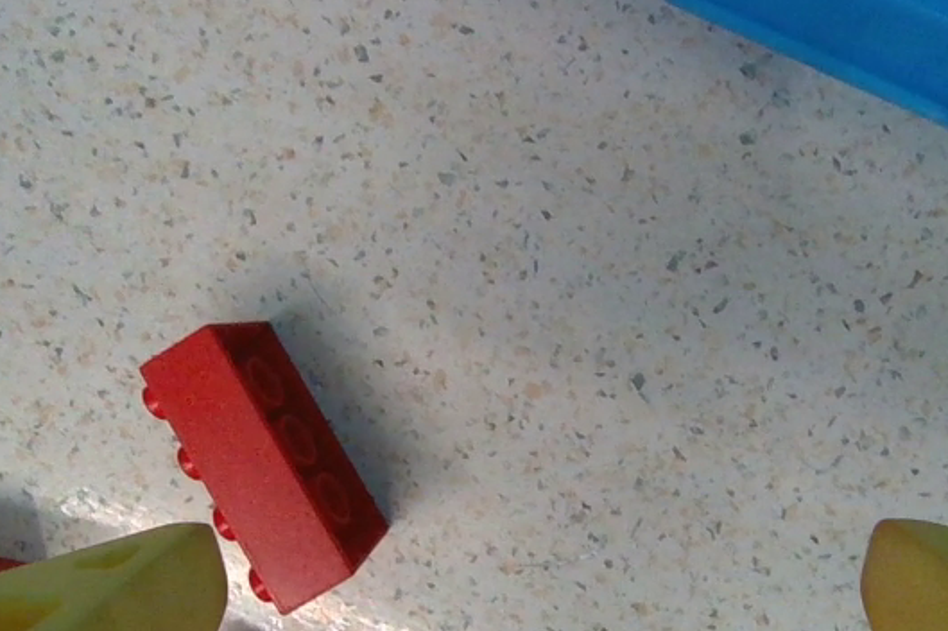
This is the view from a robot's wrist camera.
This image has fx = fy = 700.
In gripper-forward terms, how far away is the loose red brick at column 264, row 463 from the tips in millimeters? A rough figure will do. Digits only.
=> 52
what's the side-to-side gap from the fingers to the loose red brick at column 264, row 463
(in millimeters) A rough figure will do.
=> left: 60
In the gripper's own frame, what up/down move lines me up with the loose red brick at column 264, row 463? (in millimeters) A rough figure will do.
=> down: 27
